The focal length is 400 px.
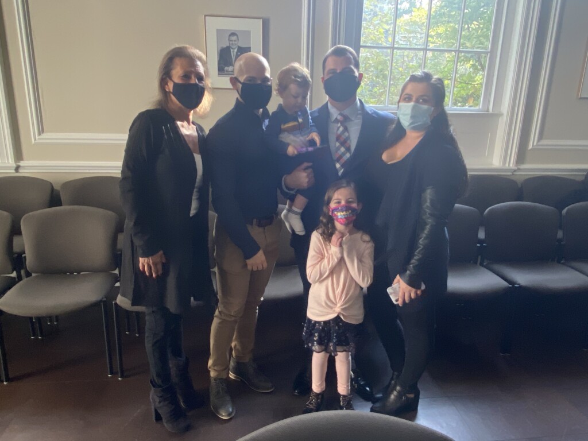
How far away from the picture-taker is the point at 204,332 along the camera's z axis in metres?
2.72

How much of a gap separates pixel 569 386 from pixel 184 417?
2075mm

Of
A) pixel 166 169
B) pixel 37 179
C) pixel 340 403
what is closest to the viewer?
pixel 166 169

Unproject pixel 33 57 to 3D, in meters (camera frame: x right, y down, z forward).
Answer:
(-1.92, -1.20, 2.98)

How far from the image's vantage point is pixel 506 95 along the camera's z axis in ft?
11.7

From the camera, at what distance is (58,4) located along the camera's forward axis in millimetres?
2916

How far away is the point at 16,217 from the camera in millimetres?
3033

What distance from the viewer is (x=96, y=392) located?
83.0 inches

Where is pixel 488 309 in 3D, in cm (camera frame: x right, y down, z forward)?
(149, 68, 310)

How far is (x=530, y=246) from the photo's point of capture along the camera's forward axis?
275 cm

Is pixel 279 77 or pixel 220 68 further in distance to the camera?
pixel 220 68

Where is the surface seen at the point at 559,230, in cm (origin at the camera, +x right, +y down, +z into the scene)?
(221, 8, 336)

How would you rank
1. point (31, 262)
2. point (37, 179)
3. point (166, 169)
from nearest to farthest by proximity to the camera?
1. point (166, 169)
2. point (31, 262)
3. point (37, 179)

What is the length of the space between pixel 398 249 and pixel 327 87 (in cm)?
76

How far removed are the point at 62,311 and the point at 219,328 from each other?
0.82 metres

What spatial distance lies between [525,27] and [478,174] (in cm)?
125

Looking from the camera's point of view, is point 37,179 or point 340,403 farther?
point 37,179

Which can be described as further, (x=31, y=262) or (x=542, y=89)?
(x=542, y=89)

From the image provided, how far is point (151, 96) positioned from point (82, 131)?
0.61 m

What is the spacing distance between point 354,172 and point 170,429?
1.43 meters

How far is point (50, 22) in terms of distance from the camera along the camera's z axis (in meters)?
2.94

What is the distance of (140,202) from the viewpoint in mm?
1576

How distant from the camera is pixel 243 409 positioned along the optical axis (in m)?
2.01
